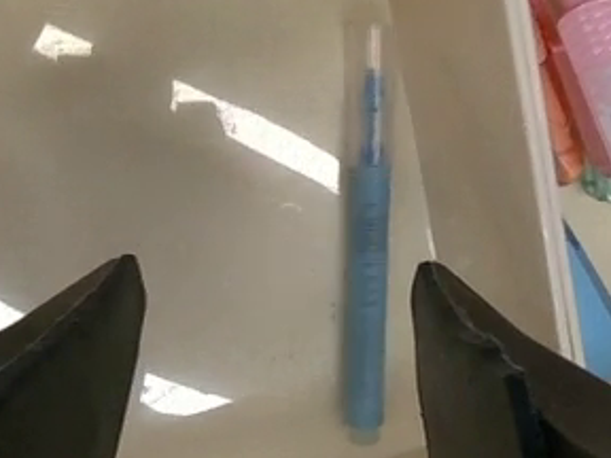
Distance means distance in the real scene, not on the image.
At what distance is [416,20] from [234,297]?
91 mm

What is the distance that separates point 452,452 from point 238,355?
0.13 m

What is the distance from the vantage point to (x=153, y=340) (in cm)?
23.3

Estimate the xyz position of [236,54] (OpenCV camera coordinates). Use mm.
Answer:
(-18, -47, 221)

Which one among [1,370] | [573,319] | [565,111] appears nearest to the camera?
[1,370]

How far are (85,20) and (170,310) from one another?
8.1 cm

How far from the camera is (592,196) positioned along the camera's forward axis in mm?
251

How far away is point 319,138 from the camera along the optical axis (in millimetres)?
231

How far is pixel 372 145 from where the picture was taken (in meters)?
0.23

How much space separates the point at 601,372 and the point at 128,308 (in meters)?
0.16

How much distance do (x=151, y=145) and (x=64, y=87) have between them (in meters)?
0.03

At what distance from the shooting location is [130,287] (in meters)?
0.14

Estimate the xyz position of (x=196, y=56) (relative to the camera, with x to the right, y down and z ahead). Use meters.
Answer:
(-0.029, -0.046, 0.219)

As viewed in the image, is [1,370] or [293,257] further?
[293,257]

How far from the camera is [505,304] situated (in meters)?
0.21

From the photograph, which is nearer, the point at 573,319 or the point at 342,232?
the point at 573,319

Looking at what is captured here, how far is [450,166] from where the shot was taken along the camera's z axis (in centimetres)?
21.7

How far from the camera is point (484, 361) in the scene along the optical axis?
9.8 centimetres

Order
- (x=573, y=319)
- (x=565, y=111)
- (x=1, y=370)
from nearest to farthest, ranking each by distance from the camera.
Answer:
(x=1, y=370) → (x=573, y=319) → (x=565, y=111)

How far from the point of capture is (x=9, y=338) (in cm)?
10.5

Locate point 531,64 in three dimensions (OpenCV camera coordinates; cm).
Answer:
(4.6, -3.4, 16.8)

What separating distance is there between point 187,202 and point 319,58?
5.3 centimetres
